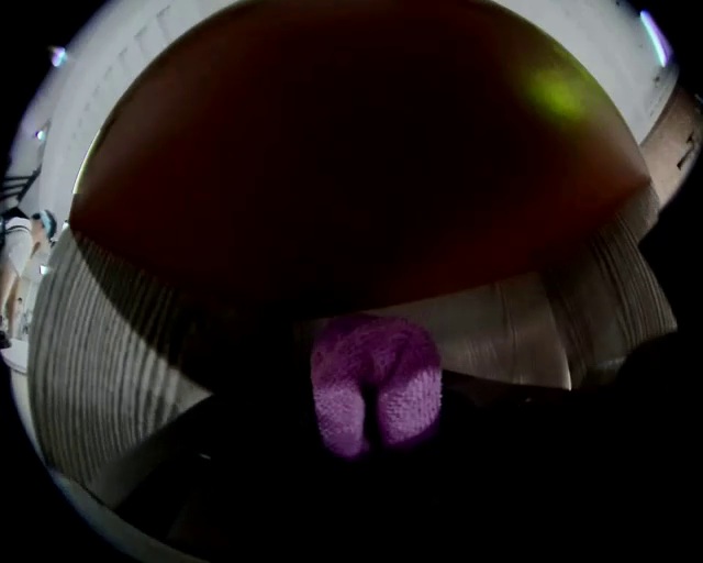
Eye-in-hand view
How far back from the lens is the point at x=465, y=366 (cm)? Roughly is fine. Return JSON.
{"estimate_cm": 11}
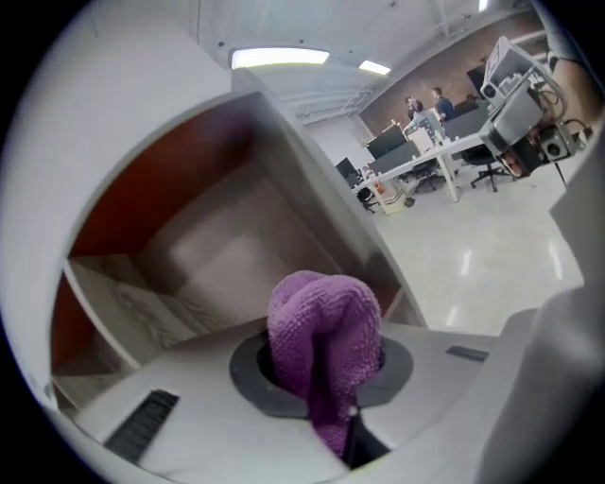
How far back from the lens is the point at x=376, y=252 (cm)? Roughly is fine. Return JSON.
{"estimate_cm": 15}
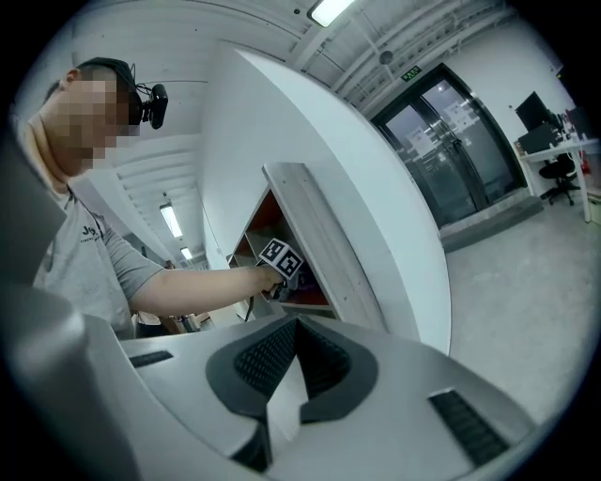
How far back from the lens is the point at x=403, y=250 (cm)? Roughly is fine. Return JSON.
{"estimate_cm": 32}
